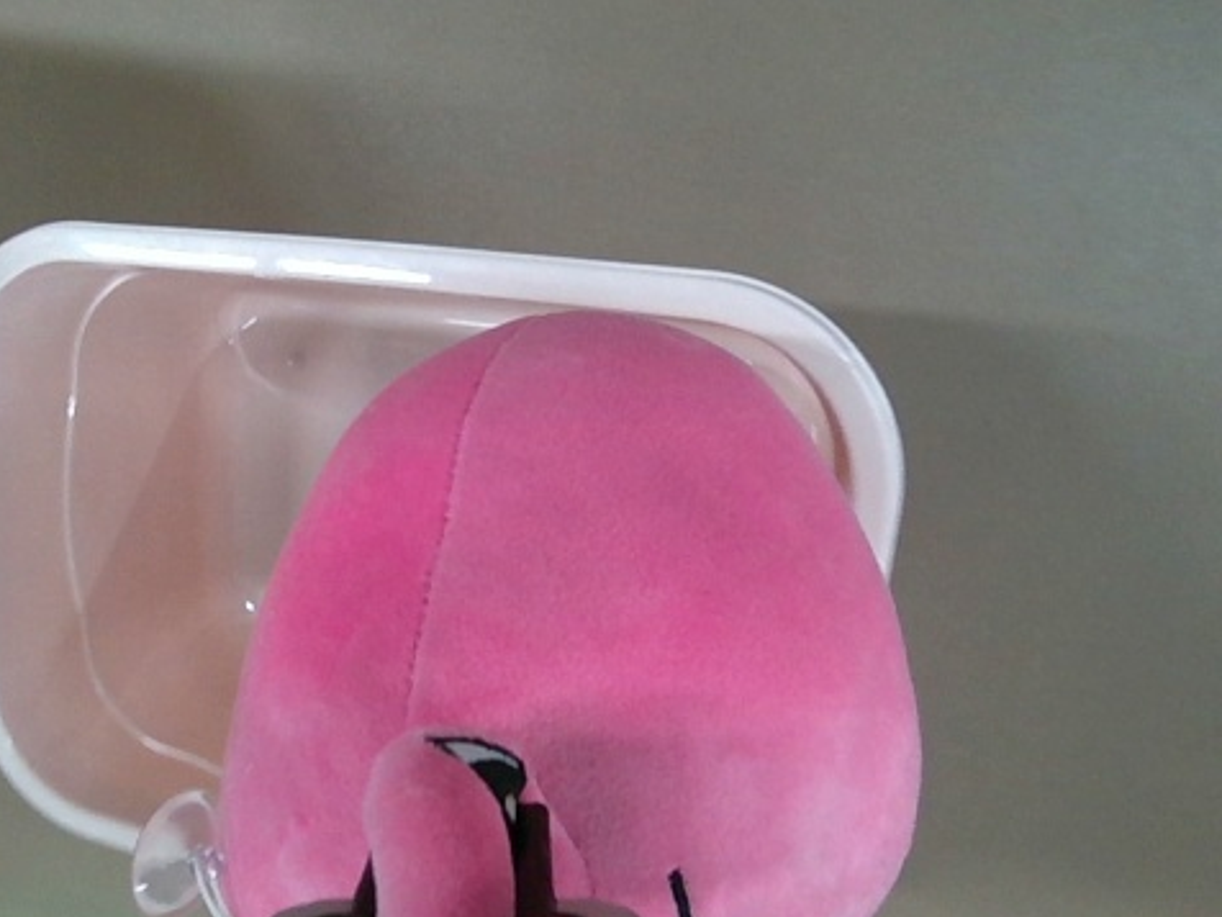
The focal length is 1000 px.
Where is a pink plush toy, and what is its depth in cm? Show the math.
Pixel: (581, 553)
Edges: (224, 812), (876, 569)
Size in pixels = √((876 - 224)² + (812 - 569)²) = 696 px
Real size ≈ 13.5 cm
Depth = focal length · real size / size in pixels = 1000 · 13.5 / 696 = 19.4 cm
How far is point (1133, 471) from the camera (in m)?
0.38
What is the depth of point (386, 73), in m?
0.42
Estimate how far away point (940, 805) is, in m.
0.42
